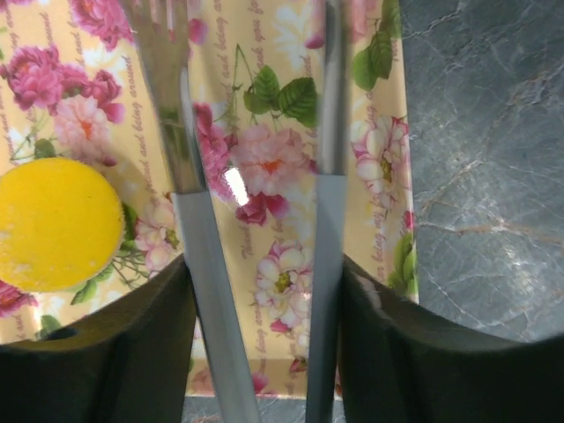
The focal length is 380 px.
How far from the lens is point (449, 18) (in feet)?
0.473

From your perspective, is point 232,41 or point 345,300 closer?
point 345,300

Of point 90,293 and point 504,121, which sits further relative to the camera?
point 90,293

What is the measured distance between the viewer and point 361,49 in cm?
14.9

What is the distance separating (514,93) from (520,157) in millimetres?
24

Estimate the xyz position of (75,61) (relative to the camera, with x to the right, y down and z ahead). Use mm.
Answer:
(-94, -68, 168)

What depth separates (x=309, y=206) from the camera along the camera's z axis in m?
0.164

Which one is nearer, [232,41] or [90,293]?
[232,41]

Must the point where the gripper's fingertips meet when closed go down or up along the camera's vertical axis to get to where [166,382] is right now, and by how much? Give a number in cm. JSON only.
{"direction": "down", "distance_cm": 2.5}

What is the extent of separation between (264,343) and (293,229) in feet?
0.193

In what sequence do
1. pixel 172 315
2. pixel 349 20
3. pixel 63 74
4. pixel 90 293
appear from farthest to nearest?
pixel 90 293, pixel 63 74, pixel 349 20, pixel 172 315

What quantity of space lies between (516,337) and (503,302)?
0.016 metres

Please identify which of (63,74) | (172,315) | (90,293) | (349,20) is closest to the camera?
(172,315)

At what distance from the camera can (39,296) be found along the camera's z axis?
202 millimetres

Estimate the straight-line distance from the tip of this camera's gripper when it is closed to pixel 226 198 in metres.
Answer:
0.036

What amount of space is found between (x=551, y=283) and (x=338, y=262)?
97mm

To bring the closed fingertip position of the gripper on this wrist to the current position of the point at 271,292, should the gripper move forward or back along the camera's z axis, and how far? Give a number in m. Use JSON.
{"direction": "forward", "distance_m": 0.027}

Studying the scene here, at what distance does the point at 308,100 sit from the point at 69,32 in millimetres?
113

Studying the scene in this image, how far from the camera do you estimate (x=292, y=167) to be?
162 millimetres

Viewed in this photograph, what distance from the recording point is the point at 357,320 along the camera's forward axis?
10.2 centimetres

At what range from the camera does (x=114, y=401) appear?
0.065 m

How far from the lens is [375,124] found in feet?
0.500

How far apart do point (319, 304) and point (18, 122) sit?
0.171 m

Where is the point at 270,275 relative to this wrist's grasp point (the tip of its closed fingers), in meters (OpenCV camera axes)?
(0.002, 0.010, 0.025)

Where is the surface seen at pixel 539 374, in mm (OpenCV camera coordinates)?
(27, 17, 40)

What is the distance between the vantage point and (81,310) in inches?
7.81

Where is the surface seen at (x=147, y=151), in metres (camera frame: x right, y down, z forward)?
(-0.061, -0.027, 0.171)
